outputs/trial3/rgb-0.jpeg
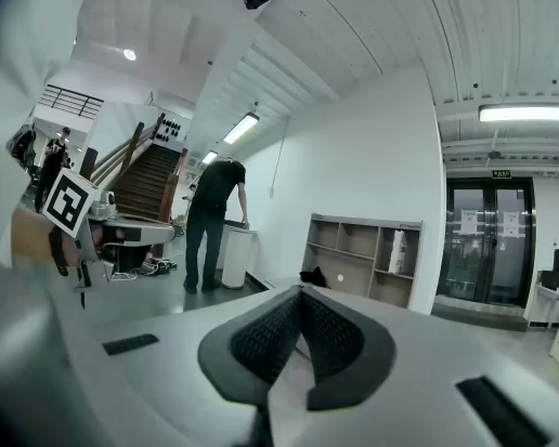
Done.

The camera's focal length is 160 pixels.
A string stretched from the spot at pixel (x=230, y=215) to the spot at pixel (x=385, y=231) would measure 3.18 m.
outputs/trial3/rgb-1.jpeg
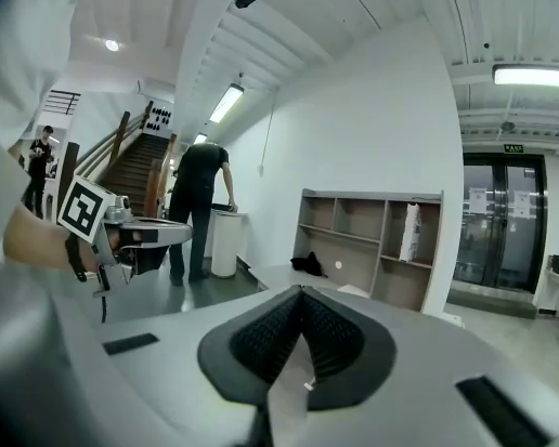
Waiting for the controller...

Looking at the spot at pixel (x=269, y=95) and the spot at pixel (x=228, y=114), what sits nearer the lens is the spot at pixel (x=269, y=95).
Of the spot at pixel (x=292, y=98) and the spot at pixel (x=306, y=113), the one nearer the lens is the spot at pixel (x=306, y=113).
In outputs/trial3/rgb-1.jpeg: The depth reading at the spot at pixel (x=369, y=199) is 0.81 m.
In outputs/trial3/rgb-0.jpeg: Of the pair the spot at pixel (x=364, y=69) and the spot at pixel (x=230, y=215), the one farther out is the spot at pixel (x=230, y=215).
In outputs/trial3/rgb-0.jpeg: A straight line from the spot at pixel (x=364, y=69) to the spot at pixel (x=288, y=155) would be 1.42 m long.
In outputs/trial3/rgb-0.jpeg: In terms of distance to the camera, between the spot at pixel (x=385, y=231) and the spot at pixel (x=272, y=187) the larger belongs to the spot at pixel (x=272, y=187).
